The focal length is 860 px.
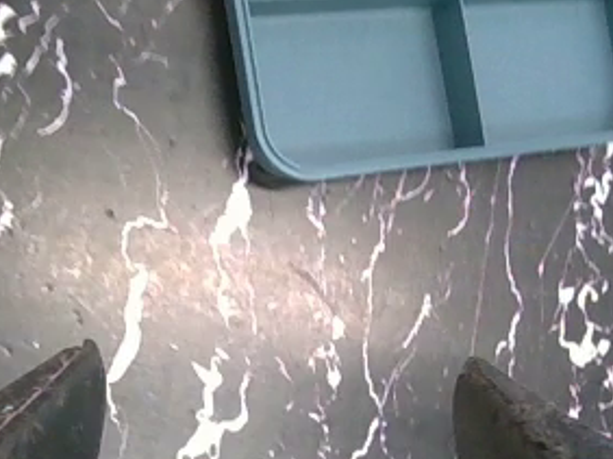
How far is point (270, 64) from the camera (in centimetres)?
37.9

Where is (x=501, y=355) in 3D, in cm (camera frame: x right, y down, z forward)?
(9.3, 6.1, 40.9)

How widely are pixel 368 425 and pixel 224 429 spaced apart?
2.62 inches

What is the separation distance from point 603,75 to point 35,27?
0.280m

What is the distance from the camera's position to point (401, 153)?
0.397 m

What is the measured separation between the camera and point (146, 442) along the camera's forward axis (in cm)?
34.4

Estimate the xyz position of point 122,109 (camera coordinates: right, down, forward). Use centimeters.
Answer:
(-7.6, -4.9, 35.5)

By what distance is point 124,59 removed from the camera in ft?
1.172

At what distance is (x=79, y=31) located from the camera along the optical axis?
1.154 feet

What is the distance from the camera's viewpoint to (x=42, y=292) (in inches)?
13.21

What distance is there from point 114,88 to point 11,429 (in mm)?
267

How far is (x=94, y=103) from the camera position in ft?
1.151

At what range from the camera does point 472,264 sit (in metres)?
0.408

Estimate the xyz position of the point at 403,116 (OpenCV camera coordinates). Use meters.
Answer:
(0.045, -0.052, 0.399)

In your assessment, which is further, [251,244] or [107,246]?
[251,244]

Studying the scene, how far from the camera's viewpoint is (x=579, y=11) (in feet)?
1.452

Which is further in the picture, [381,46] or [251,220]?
[381,46]

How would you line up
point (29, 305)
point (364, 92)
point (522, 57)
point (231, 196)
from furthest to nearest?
1. point (522, 57)
2. point (364, 92)
3. point (231, 196)
4. point (29, 305)

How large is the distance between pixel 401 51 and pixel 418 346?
13.7 cm

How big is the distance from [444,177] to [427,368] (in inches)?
3.55

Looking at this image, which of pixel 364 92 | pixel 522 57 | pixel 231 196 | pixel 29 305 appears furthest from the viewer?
pixel 522 57

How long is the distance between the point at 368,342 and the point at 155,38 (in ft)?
0.531

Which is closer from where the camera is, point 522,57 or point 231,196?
point 231,196
